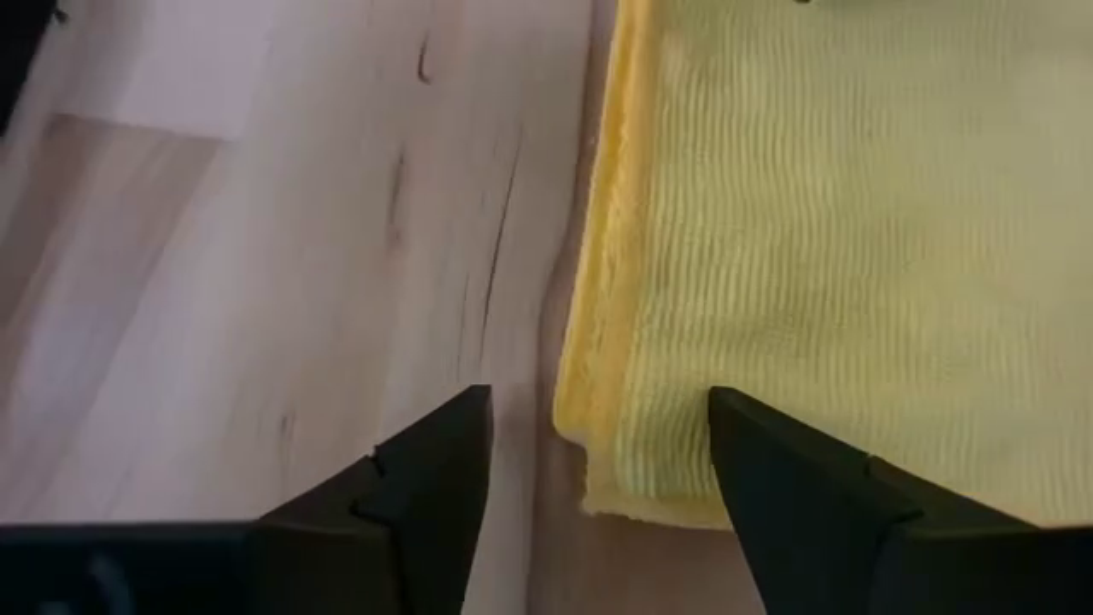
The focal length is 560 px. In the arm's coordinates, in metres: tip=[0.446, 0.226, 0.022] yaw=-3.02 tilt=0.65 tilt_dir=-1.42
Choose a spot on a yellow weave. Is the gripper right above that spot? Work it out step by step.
Yellow weave: at (837, 253)
Spot straight below the gripper: (602, 409)
Gap right in the image ~ 0.054 m
Gap up in the image ~ 0.035 m
Image right, in the arm's axes = (cos(yaw), sin(yaw)) = (cos(-3.02), sin(-3.02)) = (-0.993, -0.121)
Image up, in the arm's axes = (-sin(yaw), cos(yaw)) = (0.121, -0.993)
Move = gap right * image right + gap up * image up = 0.054 * (-0.993, -0.121) + 0.035 * (0.121, -0.993) = (-0.049, -0.041) m
Target = tip + move = (0.446, 0.226) + (-0.049, -0.041) = (0.397, 0.185) m
Distance to move = sqrt((-0.049)**2 + (-0.041)**2) = 0.064 m
Lined up (within 0.02 m)? 0.064 >= 0.02, so no
